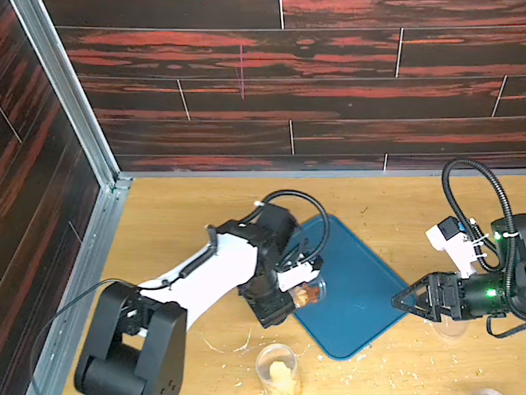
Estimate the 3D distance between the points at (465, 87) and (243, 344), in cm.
68.6
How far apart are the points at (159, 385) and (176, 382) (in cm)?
3.5
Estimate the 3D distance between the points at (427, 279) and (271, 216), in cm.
26.0
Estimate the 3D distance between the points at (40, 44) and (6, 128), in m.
0.193
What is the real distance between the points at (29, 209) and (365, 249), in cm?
66.8
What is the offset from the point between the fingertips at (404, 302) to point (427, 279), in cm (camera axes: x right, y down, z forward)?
1.7, -4.5, -8.7
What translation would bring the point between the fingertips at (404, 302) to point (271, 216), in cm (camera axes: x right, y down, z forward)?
-20.6, -13.1, 1.7
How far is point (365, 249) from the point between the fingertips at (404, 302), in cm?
31.9
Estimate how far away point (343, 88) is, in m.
1.054
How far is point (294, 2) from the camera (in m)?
0.907
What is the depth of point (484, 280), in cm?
68.5
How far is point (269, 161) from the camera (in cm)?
122.6
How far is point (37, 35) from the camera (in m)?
0.941
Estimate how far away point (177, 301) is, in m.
0.526
